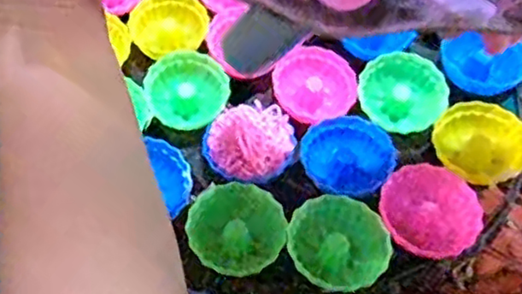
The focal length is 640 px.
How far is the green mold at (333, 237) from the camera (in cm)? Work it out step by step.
Endpoints: (286, 243), (392, 243)
Physical span ≈ 6.6 cm
Apparent span = 392 - 286 = 106 px
Distance from the camera = focal length · physical span / apparent span = 640 · 6.6 / 106 = 39.8 cm
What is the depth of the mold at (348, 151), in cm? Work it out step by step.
Endpoints: (298, 156), (397, 156)
Physical span ≈ 6.9 cm
Apparent span = 397 - 298 = 99 px
Distance from the camera = focal length · physical span / apparent span = 640 · 6.9 / 99 = 44.6 cm
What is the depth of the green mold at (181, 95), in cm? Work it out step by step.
Endpoints: (144, 90), (230, 90)
Physical span ≈ 6.5 cm
Apparent span = 230 - 144 = 86 px
Distance from the camera = focal length · physical span / apparent span = 640 · 6.5 / 86 = 48.4 cm
